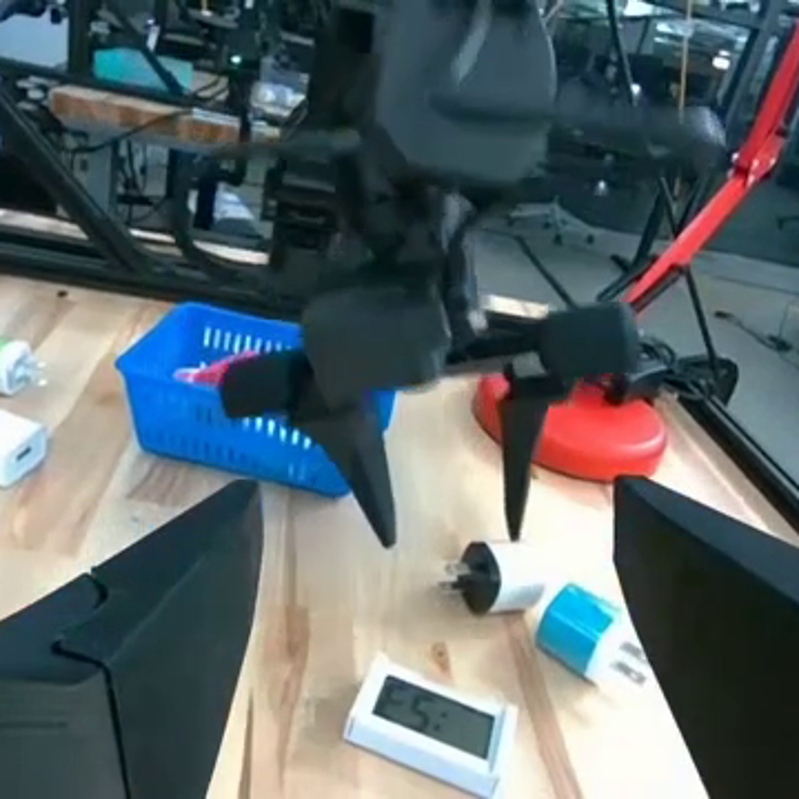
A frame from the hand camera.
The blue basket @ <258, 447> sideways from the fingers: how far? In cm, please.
8.2 to the left

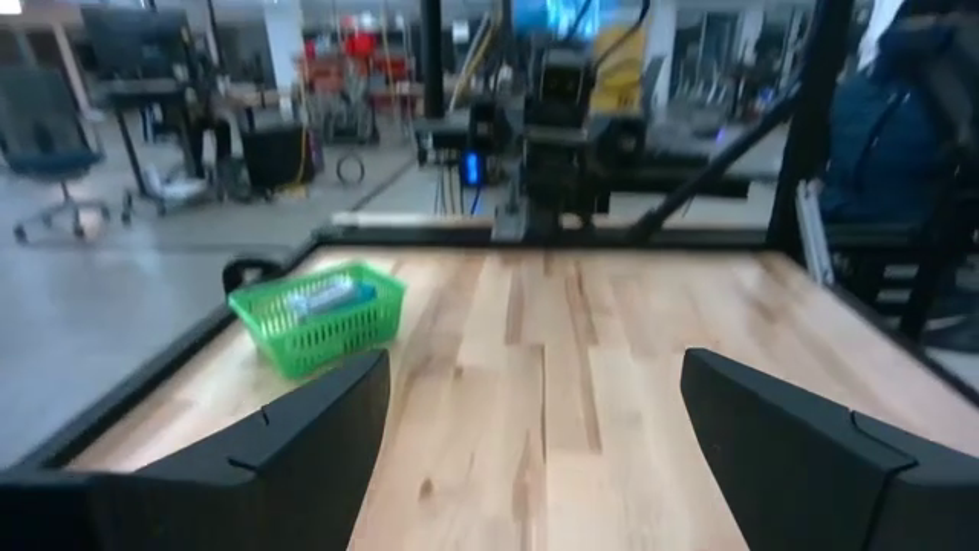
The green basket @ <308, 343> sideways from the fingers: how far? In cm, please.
18.8 to the left

